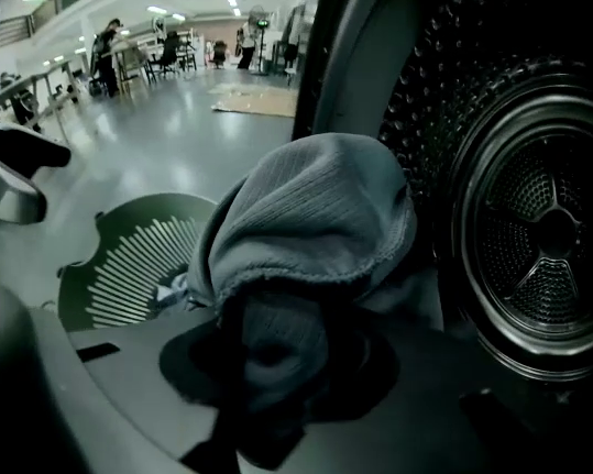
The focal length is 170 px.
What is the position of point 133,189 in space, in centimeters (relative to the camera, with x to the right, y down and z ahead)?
(-74.1, -19.9, 53.7)

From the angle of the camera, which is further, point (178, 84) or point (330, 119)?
point (178, 84)

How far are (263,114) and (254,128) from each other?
28.8cm

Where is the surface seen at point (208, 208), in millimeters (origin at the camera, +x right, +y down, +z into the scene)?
(-147, -46, 252)

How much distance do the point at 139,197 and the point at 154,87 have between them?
335.9cm

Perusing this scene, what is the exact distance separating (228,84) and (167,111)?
4.010 feet

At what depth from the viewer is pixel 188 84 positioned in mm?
1580

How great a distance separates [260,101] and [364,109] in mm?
1741

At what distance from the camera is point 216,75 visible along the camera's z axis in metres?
2.021

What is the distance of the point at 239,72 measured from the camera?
2.356 meters

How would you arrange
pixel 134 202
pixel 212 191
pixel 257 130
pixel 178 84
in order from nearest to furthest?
1. pixel 134 202
2. pixel 212 191
3. pixel 257 130
4. pixel 178 84

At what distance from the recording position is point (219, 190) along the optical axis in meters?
0.625

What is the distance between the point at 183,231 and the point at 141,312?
0.245m

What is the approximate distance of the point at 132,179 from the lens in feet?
1.839

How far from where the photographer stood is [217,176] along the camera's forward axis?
0.665m

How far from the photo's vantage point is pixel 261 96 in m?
1.405

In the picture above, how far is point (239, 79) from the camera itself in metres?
1.867

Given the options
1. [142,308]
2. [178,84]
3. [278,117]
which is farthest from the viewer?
[178,84]

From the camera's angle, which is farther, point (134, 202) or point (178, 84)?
point (178, 84)

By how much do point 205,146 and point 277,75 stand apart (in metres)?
3.247

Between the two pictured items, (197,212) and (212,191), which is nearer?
(197,212)

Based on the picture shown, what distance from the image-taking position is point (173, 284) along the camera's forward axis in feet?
1.308

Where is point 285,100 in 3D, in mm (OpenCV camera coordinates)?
(-94, -1435, 1417)
